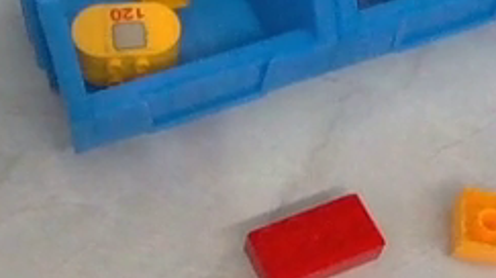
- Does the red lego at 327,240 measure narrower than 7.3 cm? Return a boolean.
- true
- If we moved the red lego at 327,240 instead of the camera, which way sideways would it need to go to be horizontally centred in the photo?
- left
